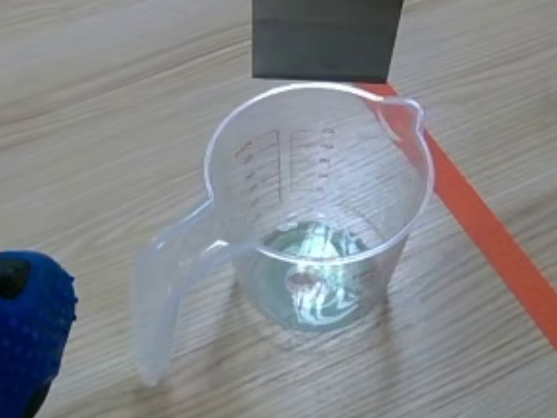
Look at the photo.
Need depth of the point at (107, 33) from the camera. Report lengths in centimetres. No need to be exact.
Close to 49 cm.
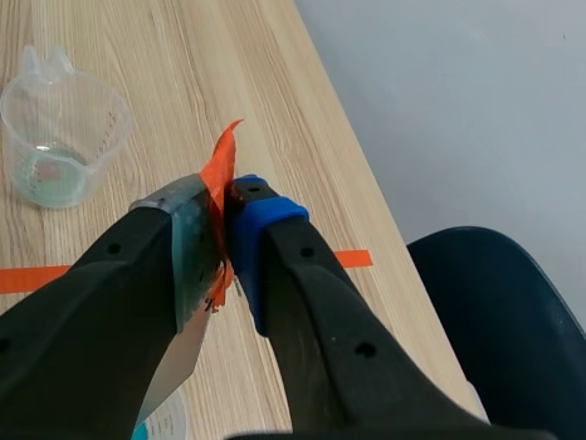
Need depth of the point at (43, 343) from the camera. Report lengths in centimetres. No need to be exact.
Close to 6 cm.
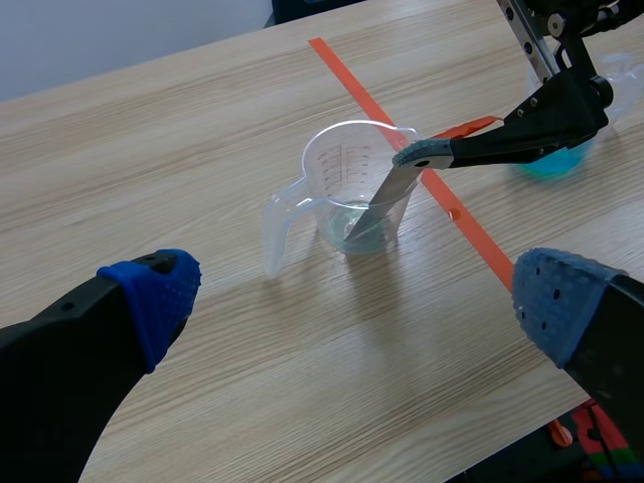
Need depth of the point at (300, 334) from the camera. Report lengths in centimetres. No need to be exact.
Close to 32 cm.
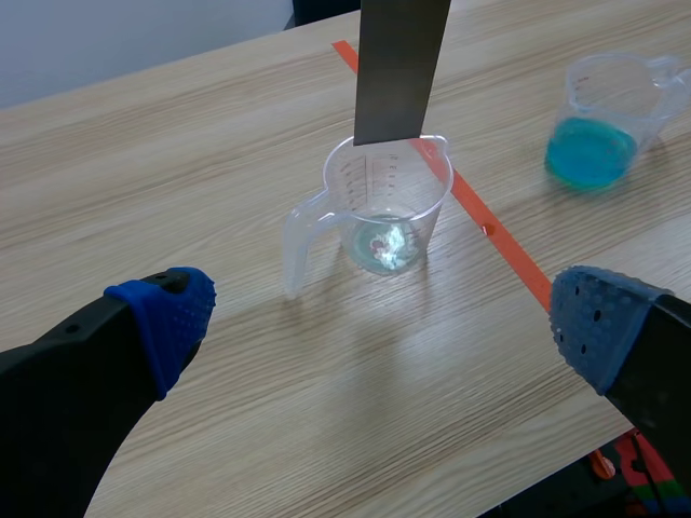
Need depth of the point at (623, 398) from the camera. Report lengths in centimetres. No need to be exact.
Close to 9 cm.
